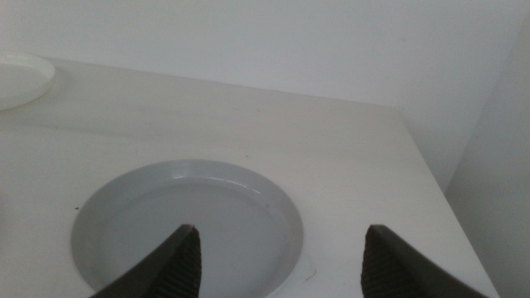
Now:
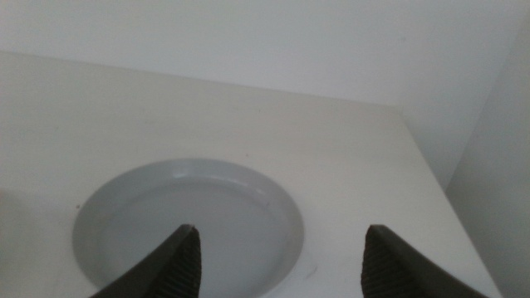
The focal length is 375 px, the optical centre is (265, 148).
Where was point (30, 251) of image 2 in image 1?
[28, 253]
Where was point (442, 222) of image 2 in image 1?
[442, 223]
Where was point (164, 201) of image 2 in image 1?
[164, 202]
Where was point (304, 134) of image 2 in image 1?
[303, 135]
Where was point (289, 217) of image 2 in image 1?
[289, 218]
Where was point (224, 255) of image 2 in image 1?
[224, 256]
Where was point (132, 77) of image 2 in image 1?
[131, 78]
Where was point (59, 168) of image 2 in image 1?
[58, 169]
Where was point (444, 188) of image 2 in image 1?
[444, 189]
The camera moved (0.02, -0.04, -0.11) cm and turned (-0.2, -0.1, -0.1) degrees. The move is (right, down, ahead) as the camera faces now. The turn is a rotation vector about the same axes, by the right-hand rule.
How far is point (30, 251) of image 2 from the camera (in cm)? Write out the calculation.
Match in image 1: (28, 253)
Lens distortion: small
Corrected for the turn = (28, 253) rotated by (0.2, 0.1, 0.1) degrees = (29, 251)
Shift in x = 29 - 30 = -1 px, too small to triangulate
Estimated depth ≈ 29.0 cm
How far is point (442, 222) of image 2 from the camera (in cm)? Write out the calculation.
Match in image 1: (442, 223)
Lens distortion: small
Corrected for the turn = (442, 223) rotated by (0.2, 0.1, 0.1) degrees = (443, 222)
Shift in x = 443 - 442 = 1 px, too small to triangulate
Estimated depth ≈ 38.8 cm
